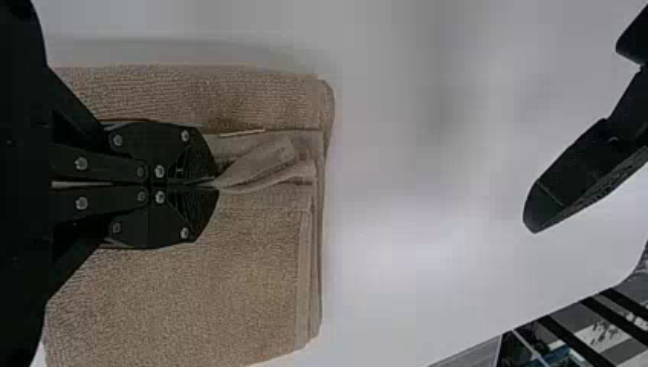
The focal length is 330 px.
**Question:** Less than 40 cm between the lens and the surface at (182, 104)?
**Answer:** yes

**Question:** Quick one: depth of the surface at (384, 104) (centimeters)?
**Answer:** The surface at (384, 104) lies at roughly 26.2 cm from the camera.

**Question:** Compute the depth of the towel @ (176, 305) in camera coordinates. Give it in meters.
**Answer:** In this image, the depth of the towel @ (176, 305) is roughly 0.232 m.

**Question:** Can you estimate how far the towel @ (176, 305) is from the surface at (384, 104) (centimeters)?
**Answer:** As the crow flies, the surface at (384, 104) to the towel @ (176, 305) is 21.3 cm.

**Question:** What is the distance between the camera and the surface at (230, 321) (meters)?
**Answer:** The depth of the surface at (230, 321) is 0.252 m.

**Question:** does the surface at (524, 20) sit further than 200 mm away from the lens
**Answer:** yes

